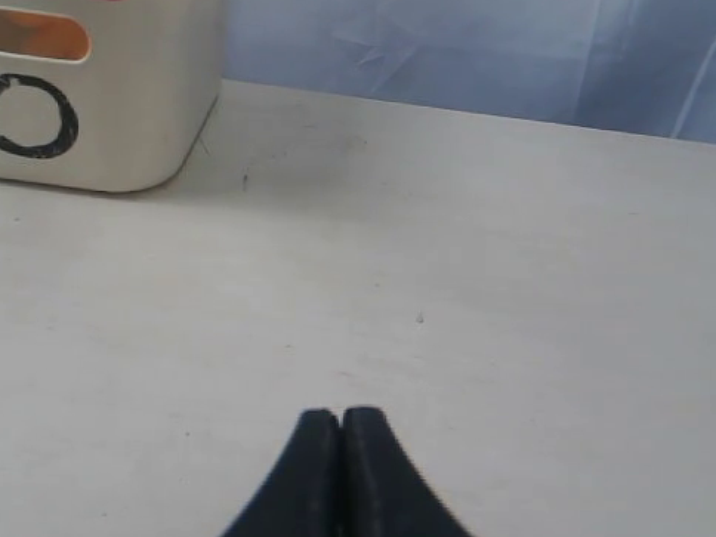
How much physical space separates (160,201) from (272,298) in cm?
12.7

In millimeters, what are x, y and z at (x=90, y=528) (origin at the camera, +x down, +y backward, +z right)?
(105, -295, -108)

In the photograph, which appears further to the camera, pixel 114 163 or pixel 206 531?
pixel 114 163

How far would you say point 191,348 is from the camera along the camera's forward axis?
386 mm

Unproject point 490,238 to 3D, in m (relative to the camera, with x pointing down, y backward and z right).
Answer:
(-0.021, -0.514, 0.093)

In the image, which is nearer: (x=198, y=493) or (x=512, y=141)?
(x=198, y=493)

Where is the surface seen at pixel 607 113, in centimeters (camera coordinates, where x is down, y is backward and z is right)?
(-16.9, -80.2, 27.0)

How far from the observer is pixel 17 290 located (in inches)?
15.90

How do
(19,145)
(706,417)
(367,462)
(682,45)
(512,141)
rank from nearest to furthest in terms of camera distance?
(367,462) < (706,417) < (19,145) < (512,141) < (682,45)

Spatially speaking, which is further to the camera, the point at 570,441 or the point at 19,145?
the point at 19,145

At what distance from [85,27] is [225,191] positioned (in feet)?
0.488

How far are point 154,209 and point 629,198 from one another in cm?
36.7

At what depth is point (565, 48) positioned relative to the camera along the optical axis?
765mm

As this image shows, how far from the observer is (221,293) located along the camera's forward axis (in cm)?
42.6

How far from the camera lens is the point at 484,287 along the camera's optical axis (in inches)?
18.36

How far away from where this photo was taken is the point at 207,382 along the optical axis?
0.367 meters

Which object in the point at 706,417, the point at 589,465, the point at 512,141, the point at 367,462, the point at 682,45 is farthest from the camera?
the point at 682,45

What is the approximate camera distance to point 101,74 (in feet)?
1.408

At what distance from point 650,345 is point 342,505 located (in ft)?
1.270

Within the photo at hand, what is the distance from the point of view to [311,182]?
54.4 centimetres

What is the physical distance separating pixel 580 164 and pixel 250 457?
42.0 centimetres

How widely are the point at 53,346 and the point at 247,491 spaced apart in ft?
0.441

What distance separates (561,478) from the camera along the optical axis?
350mm
